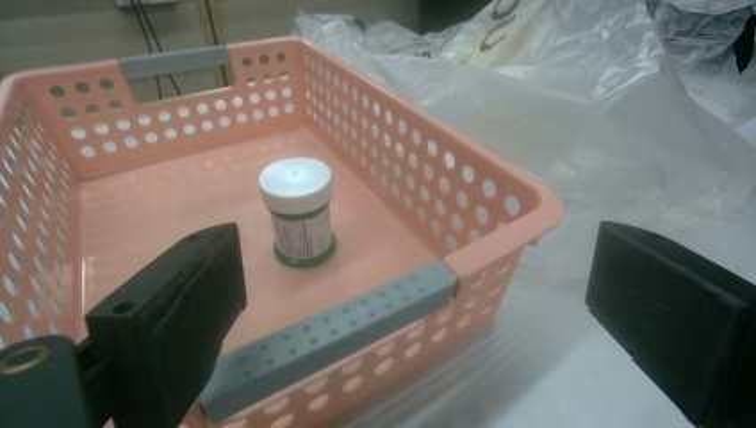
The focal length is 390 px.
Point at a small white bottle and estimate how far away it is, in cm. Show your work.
Location: (295, 179)
Edges: (293, 157), (301, 266)
Size in the image = √((301 - 293)² + (266 - 157)²) = 109 px
Real size ≈ 6.5 cm
Depth = focal length · real size / size in the image = 390 · 6.5 / 109 = 23.3 cm
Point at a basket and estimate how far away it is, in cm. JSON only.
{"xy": [127, 173], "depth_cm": 31.4}
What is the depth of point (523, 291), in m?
0.225
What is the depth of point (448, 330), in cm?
17.7
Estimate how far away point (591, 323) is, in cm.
20.9
